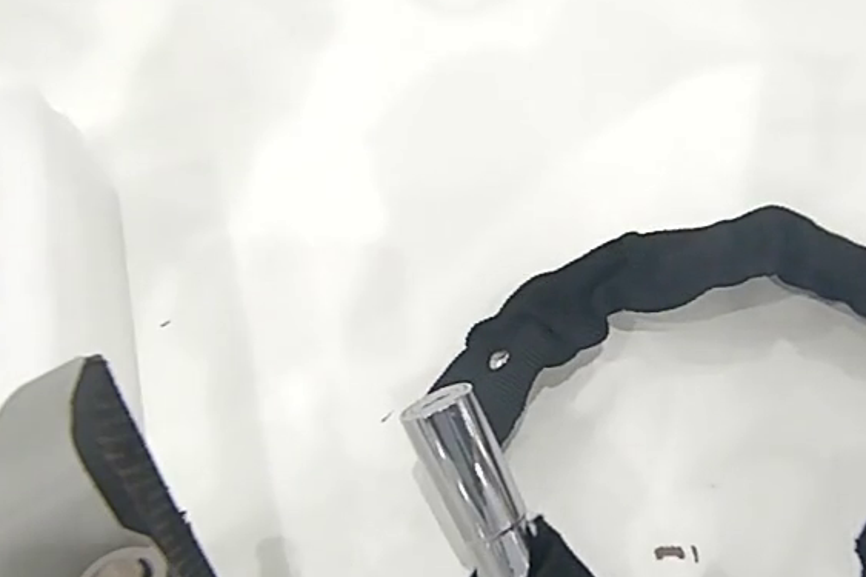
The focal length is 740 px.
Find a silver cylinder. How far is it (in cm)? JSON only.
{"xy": [445, 423], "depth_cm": 16.7}
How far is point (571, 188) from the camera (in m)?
0.252
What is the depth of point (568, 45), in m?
0.278
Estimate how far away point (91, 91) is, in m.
0.268
